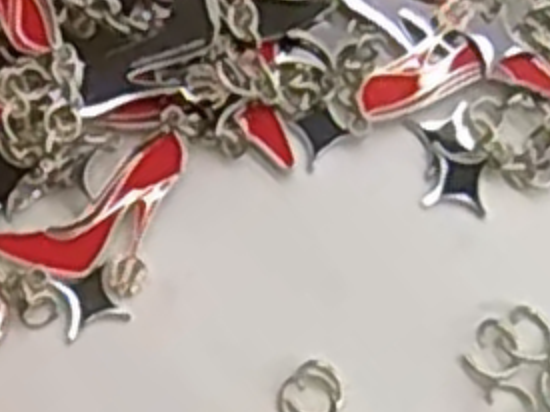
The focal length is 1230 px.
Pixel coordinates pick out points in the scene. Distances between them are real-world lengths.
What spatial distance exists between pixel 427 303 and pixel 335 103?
49 mm

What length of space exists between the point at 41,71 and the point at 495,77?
0.102m

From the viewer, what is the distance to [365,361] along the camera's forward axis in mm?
263

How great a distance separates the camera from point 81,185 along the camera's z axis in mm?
264

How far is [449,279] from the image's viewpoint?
0.271m

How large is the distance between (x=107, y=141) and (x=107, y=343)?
0.044 meters

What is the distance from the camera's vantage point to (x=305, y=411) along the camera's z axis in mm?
256

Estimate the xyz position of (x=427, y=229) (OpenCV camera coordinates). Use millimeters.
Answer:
(33, 5, 275)

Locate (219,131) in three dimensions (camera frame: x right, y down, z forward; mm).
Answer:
(-12, -17, 270)

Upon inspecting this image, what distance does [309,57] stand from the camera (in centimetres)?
27.6

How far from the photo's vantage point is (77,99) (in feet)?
0.874

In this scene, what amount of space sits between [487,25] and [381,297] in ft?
0.223

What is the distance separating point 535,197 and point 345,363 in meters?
0.058

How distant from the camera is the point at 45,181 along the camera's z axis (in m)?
0.262

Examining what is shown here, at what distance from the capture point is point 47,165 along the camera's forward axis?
263 millimetres

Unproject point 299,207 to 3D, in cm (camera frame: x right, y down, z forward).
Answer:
(0.5, 0.0, 27.3)

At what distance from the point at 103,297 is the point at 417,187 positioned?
74mm

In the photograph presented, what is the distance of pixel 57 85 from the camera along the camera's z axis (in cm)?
26.6
